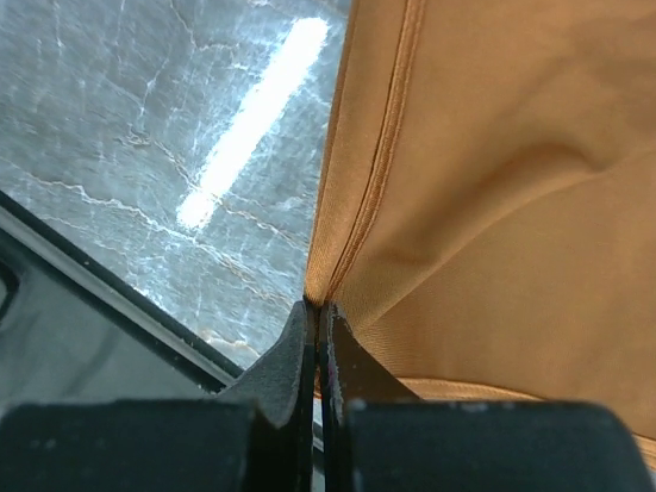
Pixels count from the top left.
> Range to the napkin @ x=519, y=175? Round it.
About 18 cm
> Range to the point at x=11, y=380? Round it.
About 26 cm
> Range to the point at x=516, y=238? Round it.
About 19 cm
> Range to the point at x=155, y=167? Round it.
About 21 cm
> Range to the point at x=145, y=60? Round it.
About 20 cm
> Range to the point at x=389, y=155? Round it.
About 18 cm
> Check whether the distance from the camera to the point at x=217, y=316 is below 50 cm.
Yes
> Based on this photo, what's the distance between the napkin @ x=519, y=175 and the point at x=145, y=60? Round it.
About 16 cm
